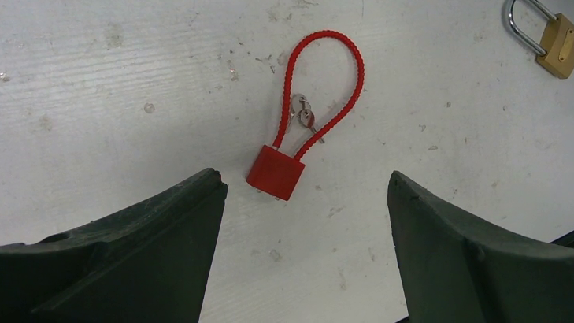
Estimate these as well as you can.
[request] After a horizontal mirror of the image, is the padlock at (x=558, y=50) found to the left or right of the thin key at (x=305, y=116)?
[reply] left
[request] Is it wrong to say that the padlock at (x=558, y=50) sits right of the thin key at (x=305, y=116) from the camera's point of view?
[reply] no
